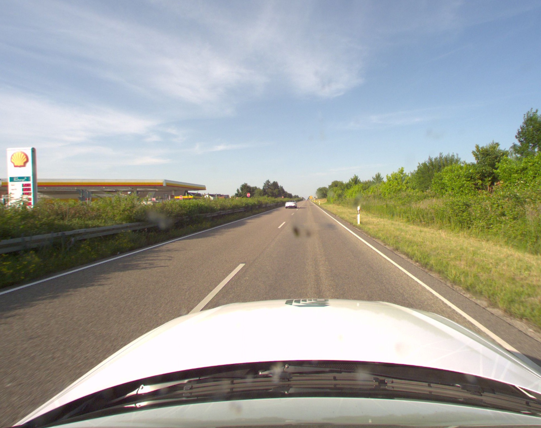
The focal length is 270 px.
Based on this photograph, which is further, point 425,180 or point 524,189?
point 425,180

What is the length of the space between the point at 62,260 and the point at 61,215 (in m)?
3.19

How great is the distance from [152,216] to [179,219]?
108 inches

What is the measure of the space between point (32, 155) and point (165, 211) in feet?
69.0

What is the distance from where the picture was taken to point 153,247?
940 cm

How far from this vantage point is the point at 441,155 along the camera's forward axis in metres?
30.6

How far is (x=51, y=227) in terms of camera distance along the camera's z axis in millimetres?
7400

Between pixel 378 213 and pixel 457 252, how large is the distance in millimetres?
19255

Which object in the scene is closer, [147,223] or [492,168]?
[147,223]

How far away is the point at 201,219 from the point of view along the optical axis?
1580 cm

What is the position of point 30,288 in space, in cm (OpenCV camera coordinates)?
(-424, 129, 545)

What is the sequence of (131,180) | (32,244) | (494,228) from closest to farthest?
(32,244) → (494,228) → (131,180)

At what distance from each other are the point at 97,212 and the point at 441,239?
41.1ft

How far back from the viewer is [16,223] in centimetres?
655

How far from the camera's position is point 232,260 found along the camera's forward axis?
23.0 ft

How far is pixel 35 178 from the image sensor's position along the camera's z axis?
2586 centimetres

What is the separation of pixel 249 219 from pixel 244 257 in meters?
14.6

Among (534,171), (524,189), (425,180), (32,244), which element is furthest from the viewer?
(425,180)

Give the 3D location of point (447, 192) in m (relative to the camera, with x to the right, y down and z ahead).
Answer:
(19.48, -2.33, 26.78)

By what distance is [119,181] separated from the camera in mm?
45336

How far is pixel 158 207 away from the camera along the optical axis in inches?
481

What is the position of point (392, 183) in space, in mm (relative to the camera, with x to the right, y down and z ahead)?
(19769, -4874, 40411)

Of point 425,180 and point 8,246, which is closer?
point 8,246
